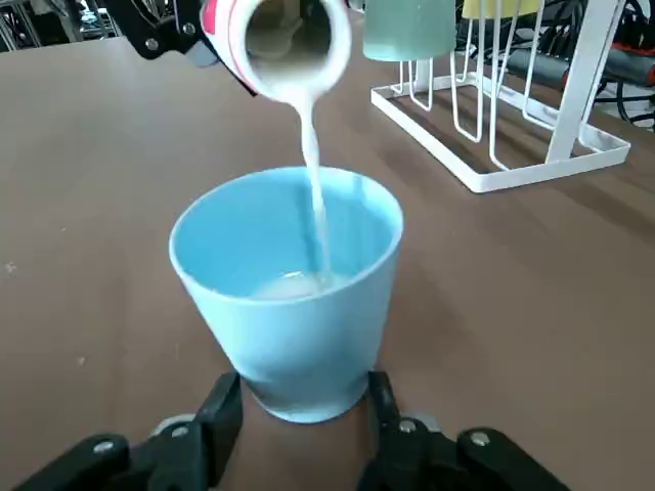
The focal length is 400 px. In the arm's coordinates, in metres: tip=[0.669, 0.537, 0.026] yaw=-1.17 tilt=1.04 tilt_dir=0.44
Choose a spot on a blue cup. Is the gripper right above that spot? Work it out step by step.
Blue cup: at (289, 286)
Going straight down, the gripper lands at: (312, 410)
Gap right in the picture ≈ -0.007 m
Gap up in the picture ≈ 0.037 m
Picture right, in the arm's axes = (cos(yaw), sin(yaw)) = (cos(-1.17), sin(-1.17)) = (0.390, -0.921)
Picture up, in the arm's axes = (-sin(yaw), cos(yaw)) = (0.921, 0.390)
Move = gap right · picture right + gap up · picture up = -0.007 · (0.390, -0.921) + 0.037 · (0.921, 0.390) = (0.031, 0.021) m
Target = tip + move = (0.669, 0.537) + (0.031, 0.021) = (0.700, 0.558) m
Distance to move = √(0.031² + 0.021²) = 0.037 m
Lined up (within 0.02 m)? 0.037 ≥ 0.02, so no
